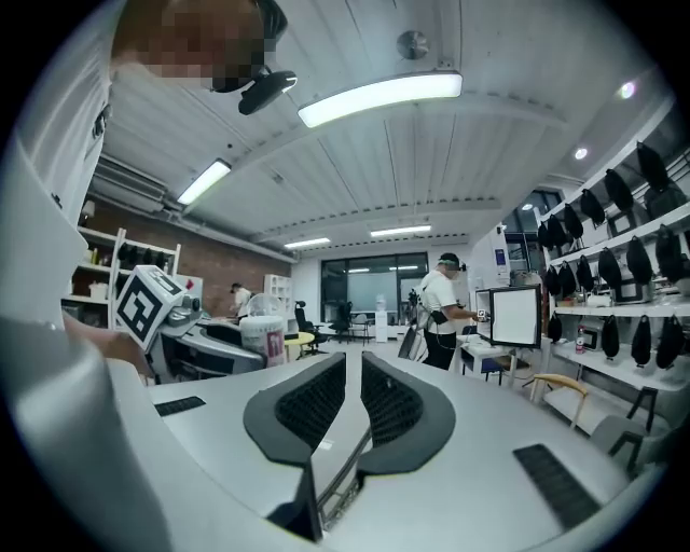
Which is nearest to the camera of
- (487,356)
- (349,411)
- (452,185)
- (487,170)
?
(487,356)

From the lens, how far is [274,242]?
14.829 ft

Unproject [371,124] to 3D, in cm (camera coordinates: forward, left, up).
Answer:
(130.8, -19.6, 153.0)

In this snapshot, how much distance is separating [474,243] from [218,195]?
19.632 feet

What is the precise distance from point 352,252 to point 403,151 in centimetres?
356.4

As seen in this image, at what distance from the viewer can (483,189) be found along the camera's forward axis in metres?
2.06

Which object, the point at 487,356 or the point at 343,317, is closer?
the point at 487,356

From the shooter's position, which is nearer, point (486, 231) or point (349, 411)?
point (349, 411)

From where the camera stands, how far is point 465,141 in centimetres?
132.3

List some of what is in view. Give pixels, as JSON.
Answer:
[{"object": "person", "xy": [442, 307]}, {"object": "container", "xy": [262, 335]}]

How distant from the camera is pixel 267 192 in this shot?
2386 mm

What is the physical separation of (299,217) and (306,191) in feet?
3.07

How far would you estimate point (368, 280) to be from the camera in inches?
194.85

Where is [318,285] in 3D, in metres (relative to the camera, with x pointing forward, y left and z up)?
(5.071, 1.057, -0.335)

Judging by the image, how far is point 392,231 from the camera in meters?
3.14

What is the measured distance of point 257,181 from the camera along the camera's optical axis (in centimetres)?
209.2

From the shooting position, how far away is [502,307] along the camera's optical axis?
98.9cm

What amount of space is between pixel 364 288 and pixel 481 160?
4140 millimetres
